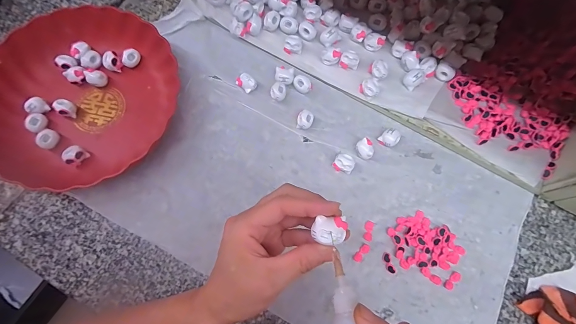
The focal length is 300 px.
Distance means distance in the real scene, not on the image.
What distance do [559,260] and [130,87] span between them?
59.6 centimetres

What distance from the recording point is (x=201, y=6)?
17.16 inches

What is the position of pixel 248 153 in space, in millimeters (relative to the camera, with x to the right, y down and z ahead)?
(-52, -11, 390)

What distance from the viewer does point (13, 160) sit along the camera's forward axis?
355mm

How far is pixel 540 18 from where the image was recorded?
0.426 meters

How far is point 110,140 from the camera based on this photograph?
1.291ft

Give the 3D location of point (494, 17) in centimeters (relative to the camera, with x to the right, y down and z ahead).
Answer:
(28.3, -19.8, 41.6)

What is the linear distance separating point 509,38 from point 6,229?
2.323ft

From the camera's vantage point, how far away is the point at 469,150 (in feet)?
1.261

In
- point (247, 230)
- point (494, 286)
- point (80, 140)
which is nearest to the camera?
point (247, 230)

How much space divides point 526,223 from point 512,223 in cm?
2.1

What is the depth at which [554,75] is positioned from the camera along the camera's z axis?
1.321 ft

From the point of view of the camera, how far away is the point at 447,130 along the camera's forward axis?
1.268 feet

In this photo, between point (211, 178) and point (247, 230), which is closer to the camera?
point (247, 230)

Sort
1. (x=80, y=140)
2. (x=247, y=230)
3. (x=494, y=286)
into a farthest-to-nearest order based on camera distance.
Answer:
(x=80, y=140)
(x=494, y=286)
(x=247, y=230)

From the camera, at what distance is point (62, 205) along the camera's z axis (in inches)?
14.49

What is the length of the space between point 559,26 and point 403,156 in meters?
0.285

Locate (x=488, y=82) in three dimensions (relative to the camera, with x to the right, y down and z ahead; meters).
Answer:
(0.266, -0.105, 0.400)

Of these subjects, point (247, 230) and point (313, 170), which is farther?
point (313, 170)

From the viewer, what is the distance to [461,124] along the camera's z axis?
0.384 metres

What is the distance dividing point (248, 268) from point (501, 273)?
323mm

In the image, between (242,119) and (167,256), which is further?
(242,119)

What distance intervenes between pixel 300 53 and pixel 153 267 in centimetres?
33.8
